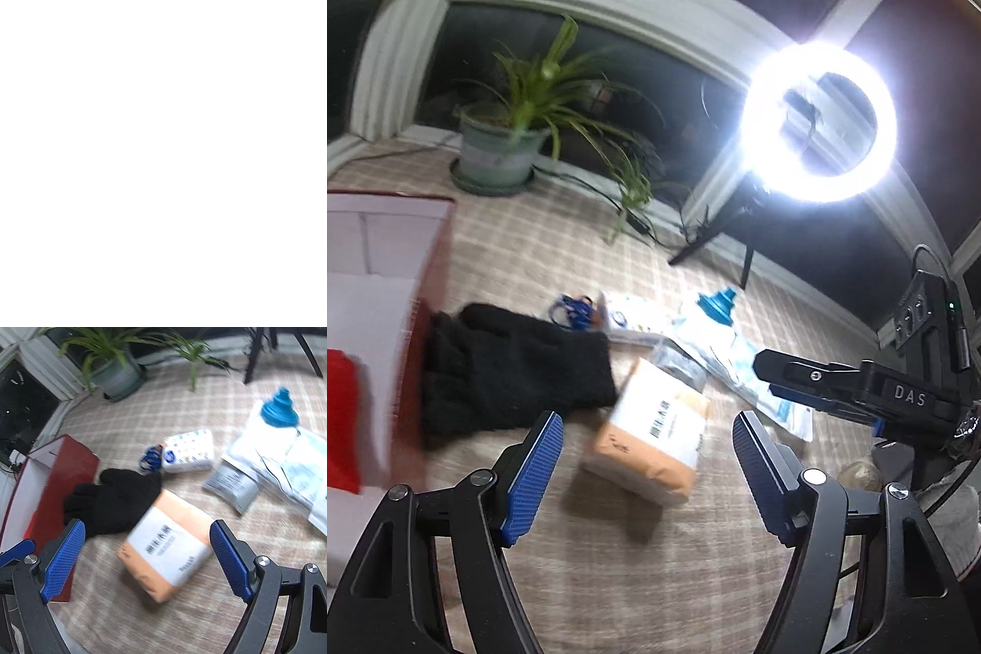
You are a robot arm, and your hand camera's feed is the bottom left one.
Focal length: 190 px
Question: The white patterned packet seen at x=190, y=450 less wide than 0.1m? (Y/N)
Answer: Y

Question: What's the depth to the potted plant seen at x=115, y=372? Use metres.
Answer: 0.416m

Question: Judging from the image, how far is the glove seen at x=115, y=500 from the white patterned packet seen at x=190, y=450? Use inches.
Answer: 5.7in

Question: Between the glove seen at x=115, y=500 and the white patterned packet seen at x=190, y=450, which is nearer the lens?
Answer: the white patterned packet

